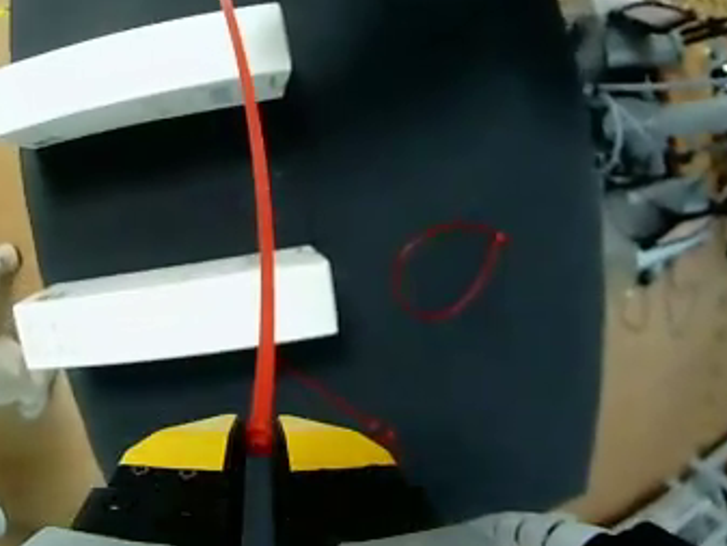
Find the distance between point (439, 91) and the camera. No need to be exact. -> about 48cm
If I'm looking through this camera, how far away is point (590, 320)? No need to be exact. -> about 58cm
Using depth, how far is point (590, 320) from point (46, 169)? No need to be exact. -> about 70cm
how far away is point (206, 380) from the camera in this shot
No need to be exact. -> about 47cm
